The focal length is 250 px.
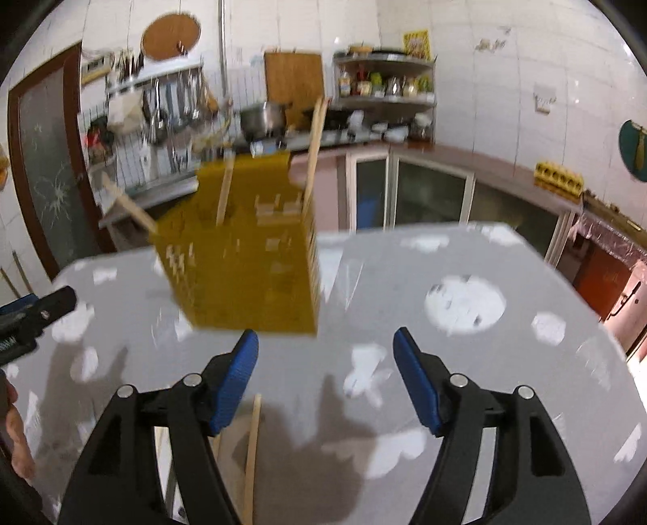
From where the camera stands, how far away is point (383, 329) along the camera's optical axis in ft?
0.817

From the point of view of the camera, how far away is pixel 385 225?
1620 millimetres

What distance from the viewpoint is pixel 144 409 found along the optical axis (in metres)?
0.055

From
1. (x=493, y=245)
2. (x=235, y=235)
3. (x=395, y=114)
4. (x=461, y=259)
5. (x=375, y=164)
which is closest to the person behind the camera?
(x=235, y=235)

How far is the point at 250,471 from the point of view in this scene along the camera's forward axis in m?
0.134

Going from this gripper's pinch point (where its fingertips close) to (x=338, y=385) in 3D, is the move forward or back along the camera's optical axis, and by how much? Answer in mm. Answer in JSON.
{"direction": "forward", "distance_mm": 72}

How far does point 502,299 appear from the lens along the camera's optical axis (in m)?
0.265

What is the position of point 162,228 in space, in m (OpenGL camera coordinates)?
(-0.161, 0.036, -0.208)

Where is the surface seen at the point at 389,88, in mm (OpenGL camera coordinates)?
(457, 1247, -1392)

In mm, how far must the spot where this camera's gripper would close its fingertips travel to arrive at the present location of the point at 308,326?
119

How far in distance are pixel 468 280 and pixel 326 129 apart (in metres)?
1.269

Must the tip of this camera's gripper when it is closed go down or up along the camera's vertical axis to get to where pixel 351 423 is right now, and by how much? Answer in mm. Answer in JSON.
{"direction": "down", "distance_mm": 91}

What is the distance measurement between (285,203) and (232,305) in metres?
0.117

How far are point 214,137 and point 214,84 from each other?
355 millimetres

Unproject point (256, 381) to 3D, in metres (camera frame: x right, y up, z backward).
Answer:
(-0.062, -0.107, -0.207)

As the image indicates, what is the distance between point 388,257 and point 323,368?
19.3 cm

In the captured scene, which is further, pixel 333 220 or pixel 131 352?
pixel 333 220

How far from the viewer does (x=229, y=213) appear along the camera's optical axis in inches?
10.22

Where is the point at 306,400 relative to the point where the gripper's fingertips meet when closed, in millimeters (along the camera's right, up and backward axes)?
(-16, -79, -61)

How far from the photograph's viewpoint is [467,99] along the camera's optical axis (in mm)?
1214

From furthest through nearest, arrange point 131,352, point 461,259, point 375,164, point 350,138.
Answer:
point 375,164 → point 350,138 → point 461,259 → point 131,352

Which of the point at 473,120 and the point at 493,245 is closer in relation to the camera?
the point at 493,245

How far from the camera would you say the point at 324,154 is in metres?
1.124

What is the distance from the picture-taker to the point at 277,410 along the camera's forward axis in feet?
0.598

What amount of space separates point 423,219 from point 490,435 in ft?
4.604

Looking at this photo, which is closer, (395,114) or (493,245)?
(493,245)

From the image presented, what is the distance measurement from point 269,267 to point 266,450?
0.153m
